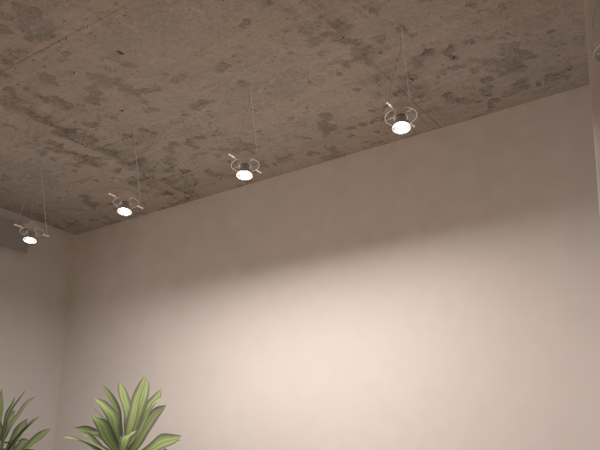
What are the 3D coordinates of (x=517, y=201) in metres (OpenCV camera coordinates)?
(1.04, -0.11, 3.52)

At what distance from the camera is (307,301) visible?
4.10 m

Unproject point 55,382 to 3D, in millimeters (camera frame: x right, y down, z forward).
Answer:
(-1736, 1119, 5207)

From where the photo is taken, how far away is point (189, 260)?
15.7ft

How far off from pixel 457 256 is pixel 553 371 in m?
0.76

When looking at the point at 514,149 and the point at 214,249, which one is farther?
the point at 214,249

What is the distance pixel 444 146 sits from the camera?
388 cm

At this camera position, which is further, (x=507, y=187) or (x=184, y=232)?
(x=184, y=232)

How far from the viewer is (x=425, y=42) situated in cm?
326

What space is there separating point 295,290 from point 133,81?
1.40 meters

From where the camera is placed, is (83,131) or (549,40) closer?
(549,40)

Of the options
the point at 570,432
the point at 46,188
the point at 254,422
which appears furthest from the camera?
the point at 46,188

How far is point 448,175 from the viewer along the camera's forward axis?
12.5ft

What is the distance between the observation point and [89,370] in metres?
5.07

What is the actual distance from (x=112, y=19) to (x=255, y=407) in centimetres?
212

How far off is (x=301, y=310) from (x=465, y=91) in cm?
145

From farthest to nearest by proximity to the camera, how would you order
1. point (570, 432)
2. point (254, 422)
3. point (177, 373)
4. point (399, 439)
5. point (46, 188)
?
1. point (46, 188)
2. point (177, 373)
3. point (254, 422)
4. point (399, 439)
5. point (570, 432)

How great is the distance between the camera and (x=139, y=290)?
16.4ft

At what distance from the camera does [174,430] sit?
4.41 metres

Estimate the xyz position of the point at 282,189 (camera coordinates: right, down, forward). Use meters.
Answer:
(-0.10, -0.21, 4.49)

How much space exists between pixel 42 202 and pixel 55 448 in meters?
1.69

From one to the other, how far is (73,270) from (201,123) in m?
2.11

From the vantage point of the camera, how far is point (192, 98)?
376 centimetres
